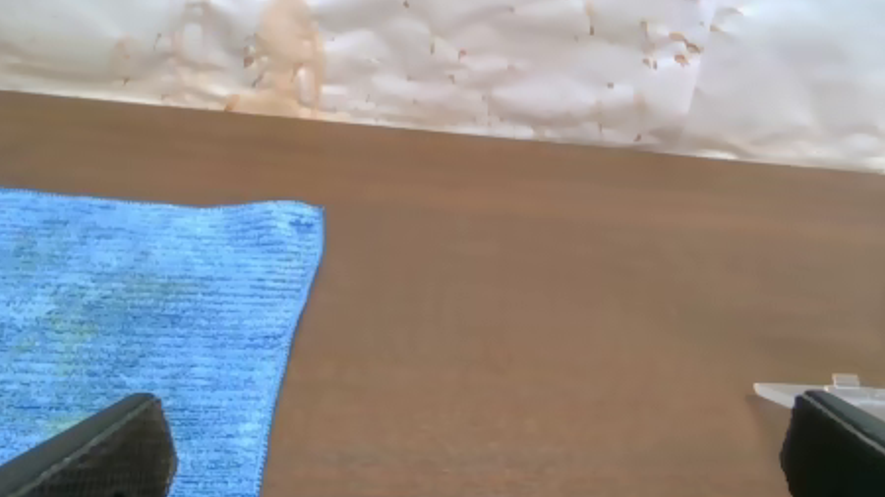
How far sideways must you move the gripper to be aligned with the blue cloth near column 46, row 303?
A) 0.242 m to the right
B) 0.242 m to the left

B

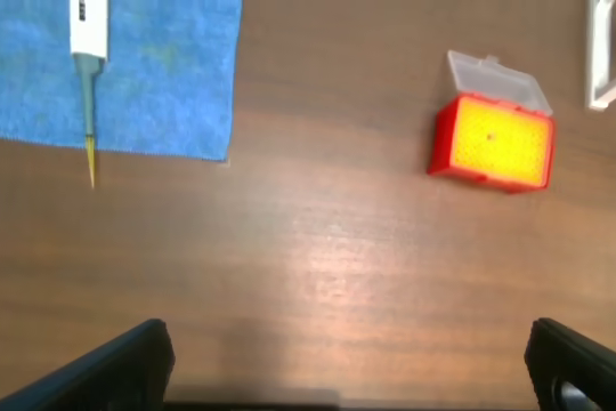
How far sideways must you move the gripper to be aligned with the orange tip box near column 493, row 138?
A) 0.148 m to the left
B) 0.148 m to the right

B

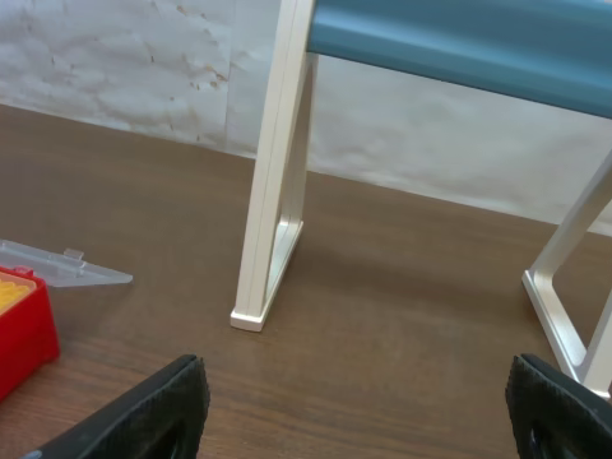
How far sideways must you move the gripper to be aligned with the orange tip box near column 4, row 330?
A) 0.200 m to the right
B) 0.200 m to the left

B

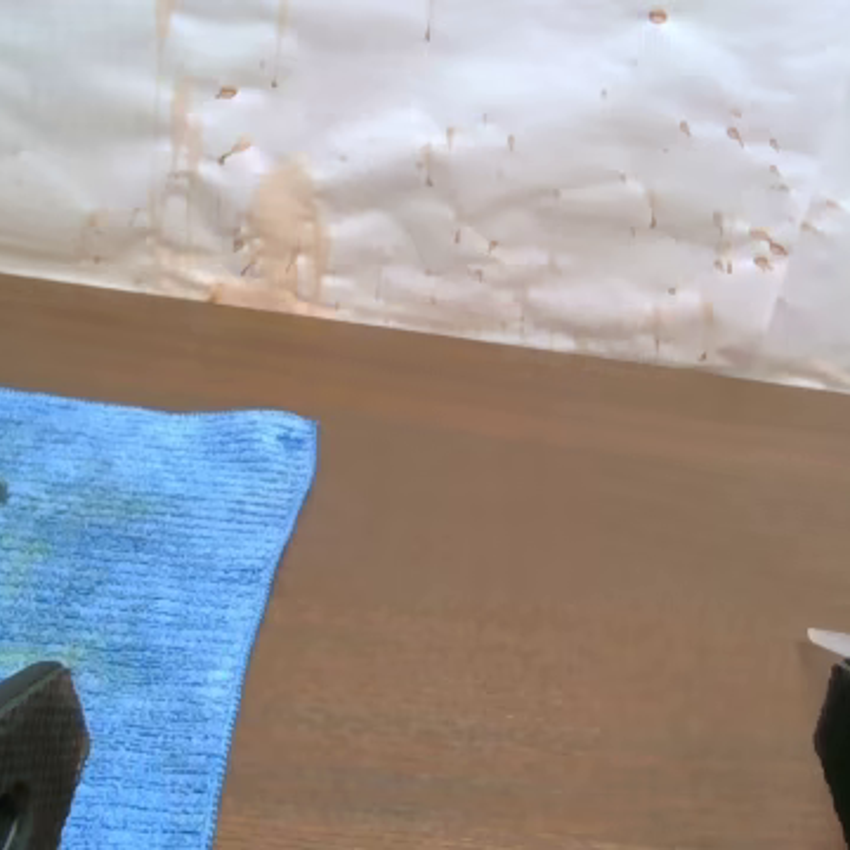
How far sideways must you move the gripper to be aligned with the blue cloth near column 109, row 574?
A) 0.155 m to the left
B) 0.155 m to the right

A

